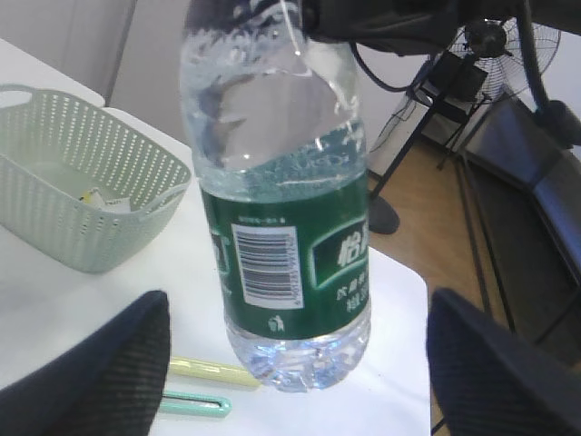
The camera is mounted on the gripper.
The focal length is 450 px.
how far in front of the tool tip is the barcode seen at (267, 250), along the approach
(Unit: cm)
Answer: Roughly 4.3 cm
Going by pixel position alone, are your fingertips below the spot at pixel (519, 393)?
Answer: No
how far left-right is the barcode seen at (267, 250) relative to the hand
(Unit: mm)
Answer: 11 mm to the left
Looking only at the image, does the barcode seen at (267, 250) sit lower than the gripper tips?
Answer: No
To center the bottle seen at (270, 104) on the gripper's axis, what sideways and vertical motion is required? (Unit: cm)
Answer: 0.9 cm to the left, 5.0 cm up
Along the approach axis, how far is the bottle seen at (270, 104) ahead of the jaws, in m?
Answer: Roughly 0.051 m
